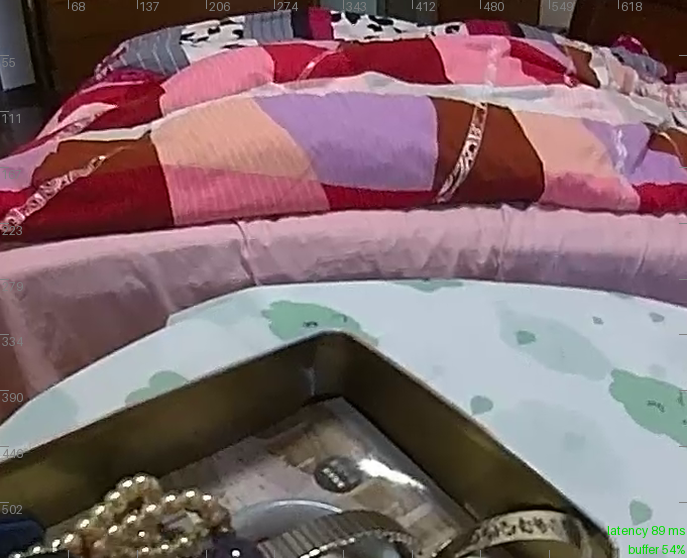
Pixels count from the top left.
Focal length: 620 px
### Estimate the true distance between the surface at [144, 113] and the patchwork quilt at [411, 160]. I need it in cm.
48.7

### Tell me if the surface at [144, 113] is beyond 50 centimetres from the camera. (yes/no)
Yes

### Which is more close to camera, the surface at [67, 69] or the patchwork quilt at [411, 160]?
patchwork quilt at [411, 160]

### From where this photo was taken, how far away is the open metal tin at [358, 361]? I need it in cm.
25.5

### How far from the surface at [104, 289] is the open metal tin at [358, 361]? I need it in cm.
60.1

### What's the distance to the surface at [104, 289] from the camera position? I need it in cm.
76.7

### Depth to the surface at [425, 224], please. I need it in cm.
86.9

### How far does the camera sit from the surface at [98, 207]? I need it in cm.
78.9

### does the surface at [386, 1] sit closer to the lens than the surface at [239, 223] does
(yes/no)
No

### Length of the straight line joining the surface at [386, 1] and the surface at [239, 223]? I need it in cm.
332.6

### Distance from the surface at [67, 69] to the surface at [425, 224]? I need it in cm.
279.3

